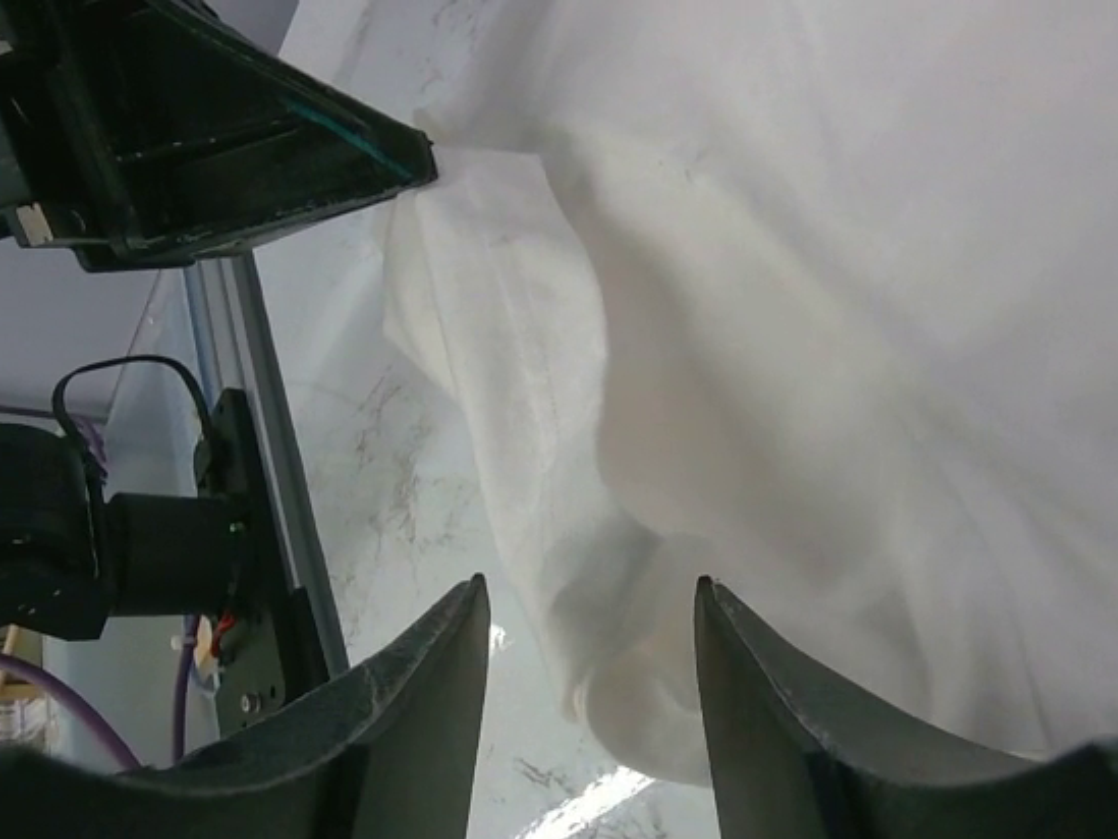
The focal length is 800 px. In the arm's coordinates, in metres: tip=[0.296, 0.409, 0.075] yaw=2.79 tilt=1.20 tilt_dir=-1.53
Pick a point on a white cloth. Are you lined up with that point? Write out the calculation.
White cloth: at (846, 310)
Spot straight below the gripper: (637, 602)
Offset right in the picture ≈ 0.025 m
Offset up in the picture ≈ 0.067 m
Picture right, in the arm's axes = (cos(yaw), sin(yaw)) = (cos(2.79), sin(2.79)) = (-0.939, 0.344)
Picture up, in the arm's axes = (-sin(yaw), cos(yaw)) = (-0.344, -0.939)
Move = offset right · picture right + offset up · picture up = 0.025 · (-0.939, 0.344) + 0.067 · (-0.344, -0.939) = (-0.047, -0.054) m
Goal = tip + move = (0.296, 0.409) + (-0.047, -0.054) = (0.249, 0.355) m
Distance to move = √((-0.047)² + (-0.054)²) = 0.072 m
Lined up (within 0.02 m)? 0.072 ≥ 0.02, so no
